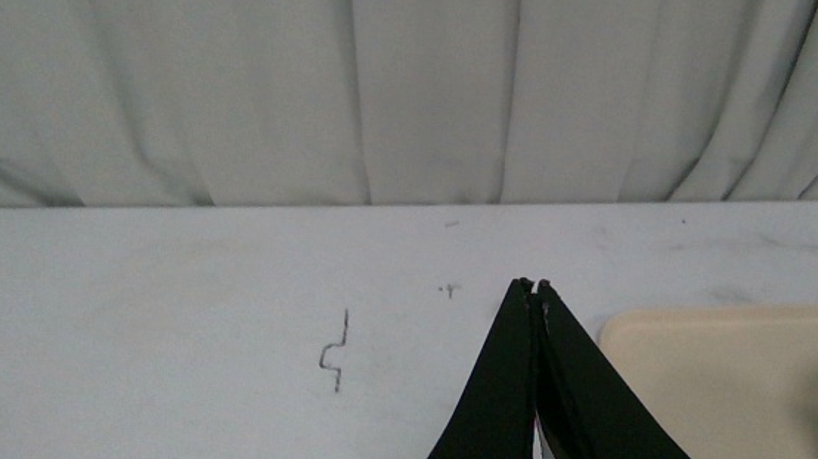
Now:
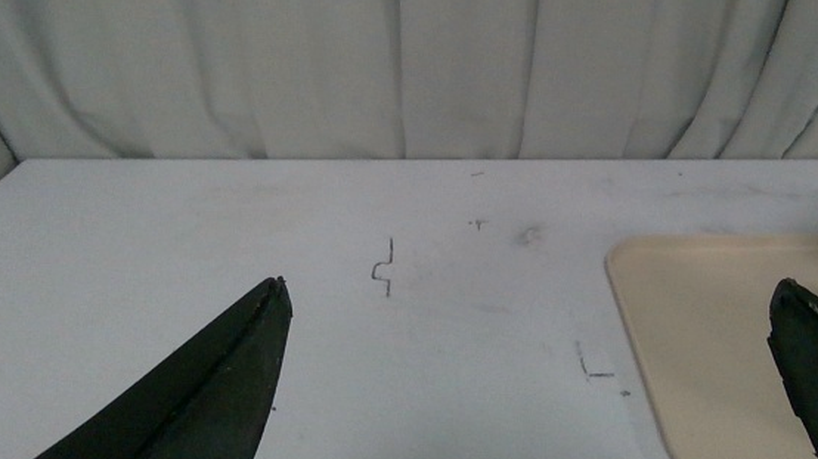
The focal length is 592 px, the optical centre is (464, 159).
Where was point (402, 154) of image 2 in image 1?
[367, 199]
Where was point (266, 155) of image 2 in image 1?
[211, 202]
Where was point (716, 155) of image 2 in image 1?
[725, 197]
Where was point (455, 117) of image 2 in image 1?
[425, 160]
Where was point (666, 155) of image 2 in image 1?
[668, 198]
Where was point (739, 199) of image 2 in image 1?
[752, 253]
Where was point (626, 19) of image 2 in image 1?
[622, 50]
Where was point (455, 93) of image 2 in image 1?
[424, 134]
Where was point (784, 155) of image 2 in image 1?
[801, 196]
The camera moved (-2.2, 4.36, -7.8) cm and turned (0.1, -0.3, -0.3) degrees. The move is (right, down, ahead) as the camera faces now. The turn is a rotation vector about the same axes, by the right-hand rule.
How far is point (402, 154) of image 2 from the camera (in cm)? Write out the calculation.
Same point in image 1: (367, 199)
Lens distortion: small
With the camera's turn undone = (367, 199) rotated by (-0.1, 0.3, 0.3) degrees = (370, 200)
Shift in y = 200 − 154 = 46 px
Pixels from centre = 200 − 159 = 41 px
Depth = (focal length × move down − pixels from centre × move ahead) / shift = (592 × 4.36 − 41 × (-7.8)) / 46 = (2581.12 − (-319.8)) / 46 = 2900.92 / 46 = 63.1 cm
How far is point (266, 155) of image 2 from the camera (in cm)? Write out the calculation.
Same point in image 1: (211, 202)
Lens distortion: small
With the camera's turn undone = (211, 202) rotated by (-0.1, 0.3, 0.3) degrees = (214, 202)
Shift in x = 214 − 266 = -52 px
Pixels from centre = 214 − 464 = -250 px
Depth = (focal length × move right − pixels from centre × move ahead) / shift = (592 × (-2.2) − (-250) × (-7.8)) / (-52) = (-1302.4 − 1950) / (-52) = -3252.4 / (-52) = 62.5 cm
